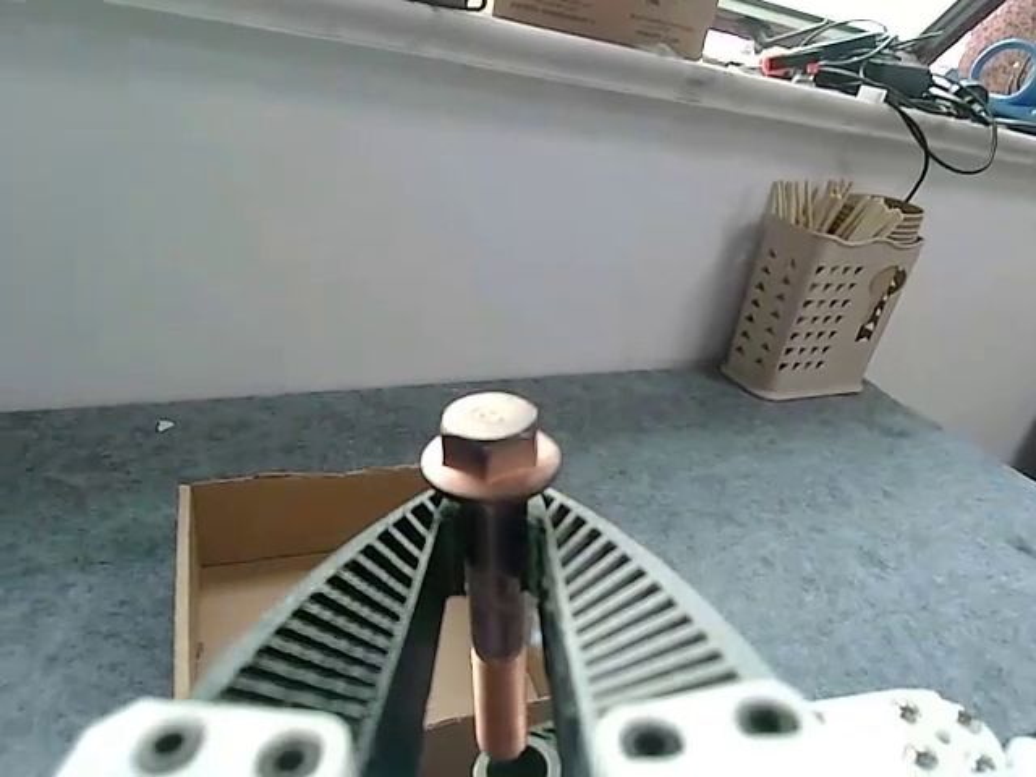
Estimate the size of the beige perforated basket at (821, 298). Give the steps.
Actual span ≈ 15.5 cm
Edges: (795, 396), (841, 240)
Apparent span = √((841 − 795)² + (396 − 240)²) = 163 px
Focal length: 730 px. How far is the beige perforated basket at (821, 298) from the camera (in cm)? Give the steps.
Depth = focal length × actual span / apparent span = 730 × 15.5 / 163 = 69.4 cm
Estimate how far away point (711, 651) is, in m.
0.086
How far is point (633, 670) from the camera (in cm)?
8.5
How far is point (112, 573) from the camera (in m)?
0.352
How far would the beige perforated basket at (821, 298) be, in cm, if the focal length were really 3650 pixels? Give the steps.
Depth = focal length × actual span / apparent span = 3650 × 15.5 / 163 = 347.1 cm
